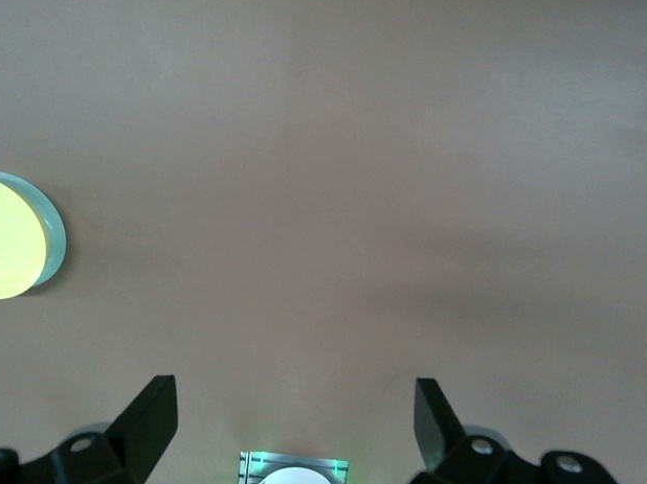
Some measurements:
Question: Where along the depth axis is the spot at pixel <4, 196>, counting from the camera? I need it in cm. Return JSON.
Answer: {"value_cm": 56.5}

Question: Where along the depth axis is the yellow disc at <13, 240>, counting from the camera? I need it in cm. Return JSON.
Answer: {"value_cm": 58.7}

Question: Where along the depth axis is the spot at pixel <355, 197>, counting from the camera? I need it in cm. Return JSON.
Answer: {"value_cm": 59.5}

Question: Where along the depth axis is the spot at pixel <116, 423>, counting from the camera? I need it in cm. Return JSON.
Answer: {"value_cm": 11.6}

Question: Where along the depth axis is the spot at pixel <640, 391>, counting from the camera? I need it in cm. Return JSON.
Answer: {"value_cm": 68.2}

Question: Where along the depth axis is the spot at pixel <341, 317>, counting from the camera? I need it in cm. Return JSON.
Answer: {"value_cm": 64.8}

